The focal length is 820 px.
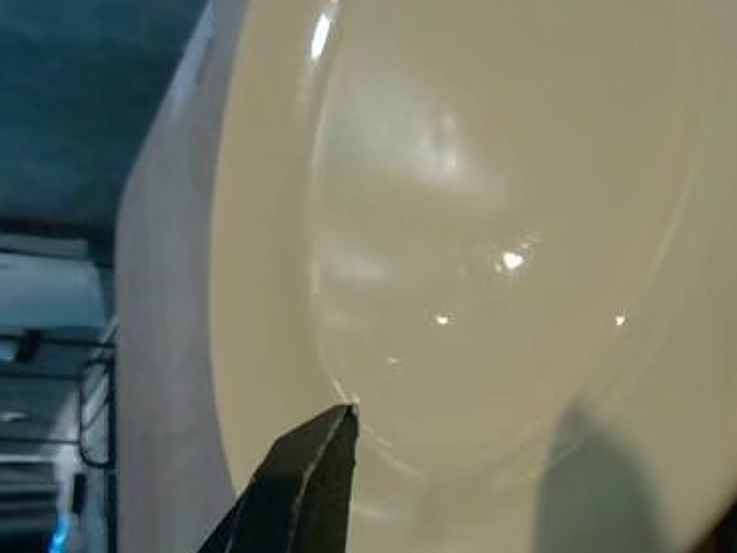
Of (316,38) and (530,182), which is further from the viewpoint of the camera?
(316,38)

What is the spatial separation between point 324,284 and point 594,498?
4.47 inches

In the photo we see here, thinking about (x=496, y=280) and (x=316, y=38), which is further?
(x=316, y=38)

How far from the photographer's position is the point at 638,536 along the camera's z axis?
0.09 metres

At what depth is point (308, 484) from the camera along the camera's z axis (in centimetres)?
8.8

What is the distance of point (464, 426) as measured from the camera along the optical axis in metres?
0.14

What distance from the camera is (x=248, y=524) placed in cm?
8.3

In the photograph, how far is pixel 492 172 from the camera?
0.15 meters

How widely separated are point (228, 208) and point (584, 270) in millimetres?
134

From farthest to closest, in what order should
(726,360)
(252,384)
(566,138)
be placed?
(252,384) → (566,138) → (726,360)

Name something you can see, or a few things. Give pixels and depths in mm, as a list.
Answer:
- plate [576,184]: 128 mm

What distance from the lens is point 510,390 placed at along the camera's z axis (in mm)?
133

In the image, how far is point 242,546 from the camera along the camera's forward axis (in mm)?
80

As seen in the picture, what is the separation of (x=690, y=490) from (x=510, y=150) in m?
0.08

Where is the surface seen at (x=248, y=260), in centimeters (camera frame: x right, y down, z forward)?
(-3.2, -0.4, 22.7)

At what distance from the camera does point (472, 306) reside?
148 mm

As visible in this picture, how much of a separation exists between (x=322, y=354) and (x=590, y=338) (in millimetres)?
92

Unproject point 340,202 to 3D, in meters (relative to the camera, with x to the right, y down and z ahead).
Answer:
(-0.006, -0.018, 0.204)
